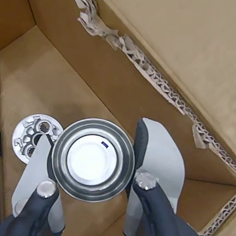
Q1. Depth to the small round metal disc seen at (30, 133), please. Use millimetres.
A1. 234 mm

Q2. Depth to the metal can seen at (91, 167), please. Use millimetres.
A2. 105 mm

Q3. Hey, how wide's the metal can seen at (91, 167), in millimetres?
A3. 42 mm

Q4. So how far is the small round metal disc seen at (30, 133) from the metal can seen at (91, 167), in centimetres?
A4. 14.8 cm

